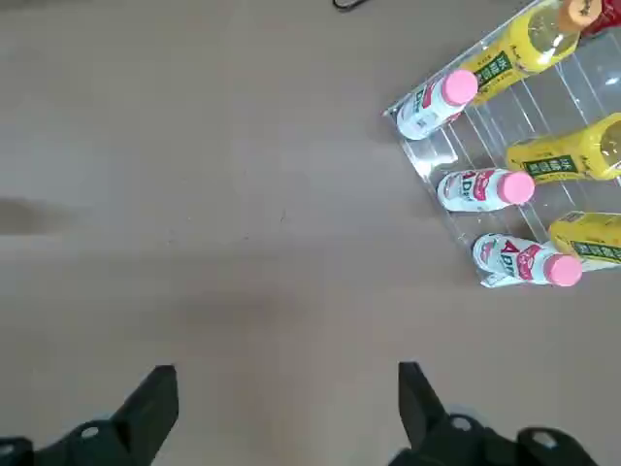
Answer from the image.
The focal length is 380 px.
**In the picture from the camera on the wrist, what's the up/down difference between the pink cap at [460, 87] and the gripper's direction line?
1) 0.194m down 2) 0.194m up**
2) 0.194m up

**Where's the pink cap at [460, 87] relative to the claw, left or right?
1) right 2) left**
1) right

